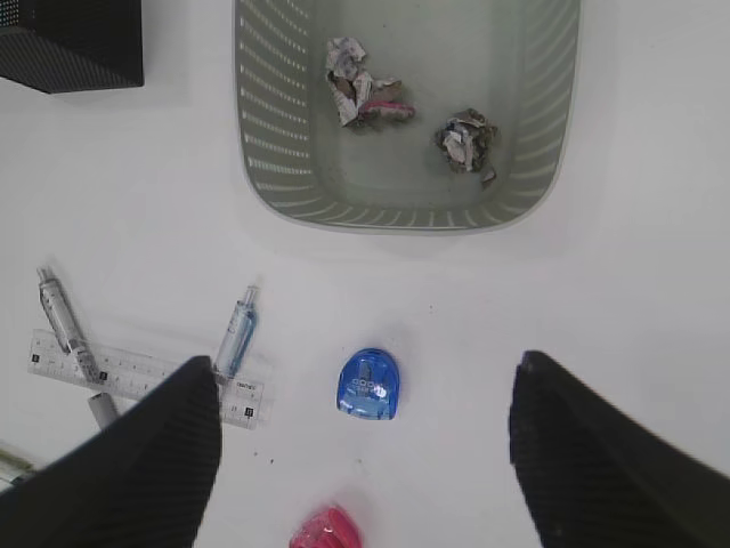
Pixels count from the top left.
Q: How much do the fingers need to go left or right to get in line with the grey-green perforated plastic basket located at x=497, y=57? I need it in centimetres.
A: Right: 8.5 centimetres
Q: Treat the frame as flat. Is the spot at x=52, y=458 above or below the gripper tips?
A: Below
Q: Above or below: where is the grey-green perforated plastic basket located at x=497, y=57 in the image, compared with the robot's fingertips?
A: Above
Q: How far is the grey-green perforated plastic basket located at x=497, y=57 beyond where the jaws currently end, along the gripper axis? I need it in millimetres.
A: 249 millimetres
